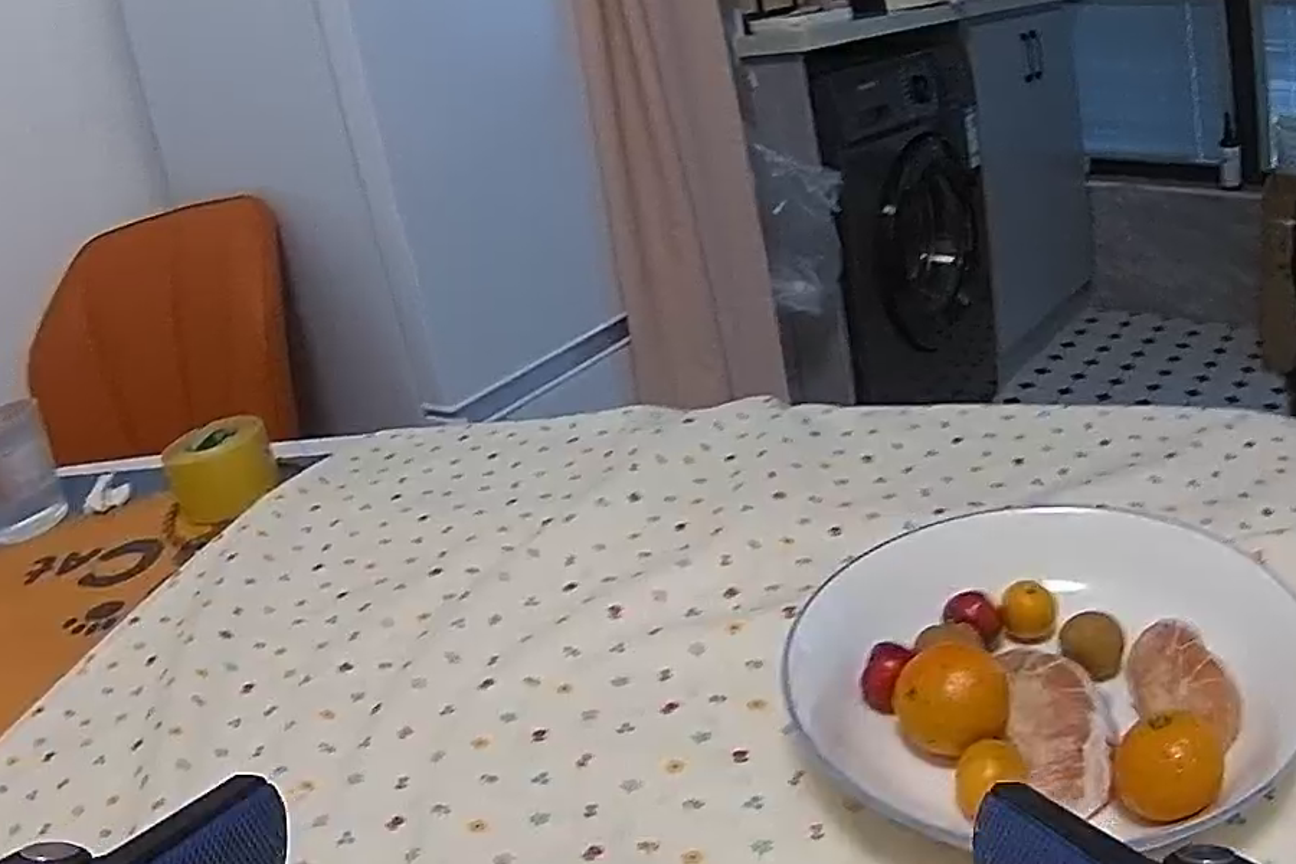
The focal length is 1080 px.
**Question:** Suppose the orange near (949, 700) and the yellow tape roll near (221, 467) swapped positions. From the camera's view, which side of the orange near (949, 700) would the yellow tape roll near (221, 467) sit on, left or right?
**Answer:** right

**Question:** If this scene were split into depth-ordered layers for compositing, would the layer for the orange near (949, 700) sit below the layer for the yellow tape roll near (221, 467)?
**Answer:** no

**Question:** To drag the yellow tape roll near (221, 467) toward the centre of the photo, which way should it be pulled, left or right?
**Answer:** right

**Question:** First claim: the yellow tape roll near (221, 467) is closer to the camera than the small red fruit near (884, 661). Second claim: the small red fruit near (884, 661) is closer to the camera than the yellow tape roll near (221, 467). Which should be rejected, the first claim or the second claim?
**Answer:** the first claim

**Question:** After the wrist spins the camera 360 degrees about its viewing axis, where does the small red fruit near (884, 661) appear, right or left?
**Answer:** right

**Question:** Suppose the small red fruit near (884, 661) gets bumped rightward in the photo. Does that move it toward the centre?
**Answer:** no

